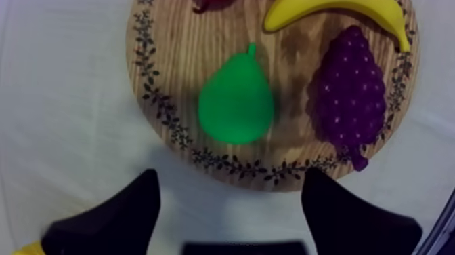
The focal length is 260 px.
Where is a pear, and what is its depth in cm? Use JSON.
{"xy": [235, 98], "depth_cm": 21.9}
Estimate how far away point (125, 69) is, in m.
0.277
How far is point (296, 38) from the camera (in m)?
0.255
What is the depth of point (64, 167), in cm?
31.8
